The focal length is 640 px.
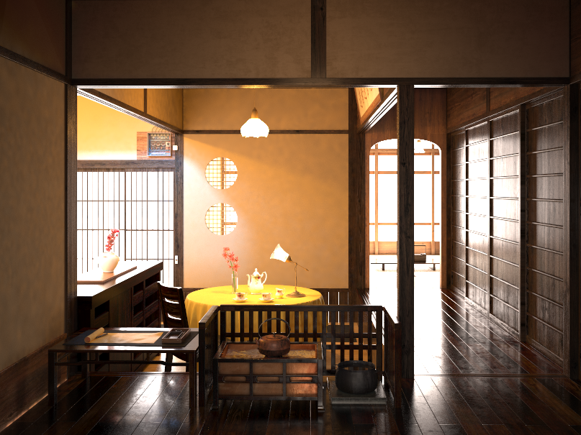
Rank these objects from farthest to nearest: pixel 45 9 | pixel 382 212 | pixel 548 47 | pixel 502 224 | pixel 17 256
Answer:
pixel 382 212
pixel 502 224
pixel 548 47
pixel 45 9
pixel 17 256

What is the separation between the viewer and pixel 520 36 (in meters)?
4.28

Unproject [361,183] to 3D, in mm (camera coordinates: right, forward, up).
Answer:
(921, 8218, 438)

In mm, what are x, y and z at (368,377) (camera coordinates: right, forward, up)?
(477, 3919, -973)

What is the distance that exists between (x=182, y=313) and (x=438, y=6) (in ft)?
9.72

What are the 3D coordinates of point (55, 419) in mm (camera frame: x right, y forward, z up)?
(-1314, 3636, -1128)

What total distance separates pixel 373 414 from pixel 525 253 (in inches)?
94.2

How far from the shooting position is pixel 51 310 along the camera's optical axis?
13.6 ft

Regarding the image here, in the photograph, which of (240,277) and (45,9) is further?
(240,277)

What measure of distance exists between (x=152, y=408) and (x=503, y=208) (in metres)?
3.67

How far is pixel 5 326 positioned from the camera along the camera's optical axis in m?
3.52

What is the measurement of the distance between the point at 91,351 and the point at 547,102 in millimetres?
3729

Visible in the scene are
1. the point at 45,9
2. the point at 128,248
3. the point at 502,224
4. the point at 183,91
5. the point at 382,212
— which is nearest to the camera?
the point at 45,9

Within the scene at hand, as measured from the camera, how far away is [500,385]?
4.23 metres

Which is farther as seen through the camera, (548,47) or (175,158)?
(175,158)

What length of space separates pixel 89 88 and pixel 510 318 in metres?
4.06

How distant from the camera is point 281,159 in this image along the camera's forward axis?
8.24m

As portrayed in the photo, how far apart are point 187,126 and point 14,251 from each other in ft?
15.9

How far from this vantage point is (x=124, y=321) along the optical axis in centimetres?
542

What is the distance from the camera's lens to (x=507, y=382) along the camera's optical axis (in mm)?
4274

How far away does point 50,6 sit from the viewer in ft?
13.2

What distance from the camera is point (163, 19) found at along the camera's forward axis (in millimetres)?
4345

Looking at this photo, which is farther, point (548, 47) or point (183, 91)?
point (183, 91)
